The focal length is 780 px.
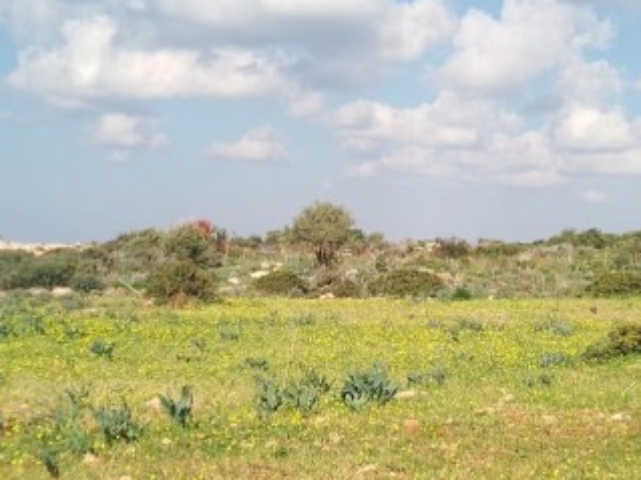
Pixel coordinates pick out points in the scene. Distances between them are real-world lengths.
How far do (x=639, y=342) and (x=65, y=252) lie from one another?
54279mm

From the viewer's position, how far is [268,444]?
8154mm

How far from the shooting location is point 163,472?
23.5 feet

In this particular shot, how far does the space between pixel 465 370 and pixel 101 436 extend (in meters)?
6.49

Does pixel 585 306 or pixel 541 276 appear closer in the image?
pixel 585 306

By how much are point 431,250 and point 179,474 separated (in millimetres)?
46885

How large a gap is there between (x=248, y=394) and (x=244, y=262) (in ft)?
134

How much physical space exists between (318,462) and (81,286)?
36573 millimetres

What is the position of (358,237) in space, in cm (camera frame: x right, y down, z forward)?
(240, -7, 4740)

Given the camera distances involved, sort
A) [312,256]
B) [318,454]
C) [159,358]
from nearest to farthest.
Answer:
1. [318,454]
2. [159,358]
3. [312,256]

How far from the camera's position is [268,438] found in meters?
8.43

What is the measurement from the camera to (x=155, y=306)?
90.4 ft

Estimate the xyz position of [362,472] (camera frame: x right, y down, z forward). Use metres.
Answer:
(0.39, 2.11, 6.94)

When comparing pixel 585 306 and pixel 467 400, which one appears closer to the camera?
pixel 467 400

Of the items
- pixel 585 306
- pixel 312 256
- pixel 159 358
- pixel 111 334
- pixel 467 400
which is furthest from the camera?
pixel 312 256

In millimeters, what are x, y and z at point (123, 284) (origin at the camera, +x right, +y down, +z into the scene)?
(-9897, 2314, 40726)

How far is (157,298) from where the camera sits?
93.9 ft

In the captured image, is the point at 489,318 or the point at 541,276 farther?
the point at 541,276

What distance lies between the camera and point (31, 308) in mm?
25275

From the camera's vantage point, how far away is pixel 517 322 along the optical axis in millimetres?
19846

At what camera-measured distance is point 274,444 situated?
26.7 ft

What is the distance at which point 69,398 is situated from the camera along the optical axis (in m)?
10.5

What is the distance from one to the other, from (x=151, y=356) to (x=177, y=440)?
695 cm
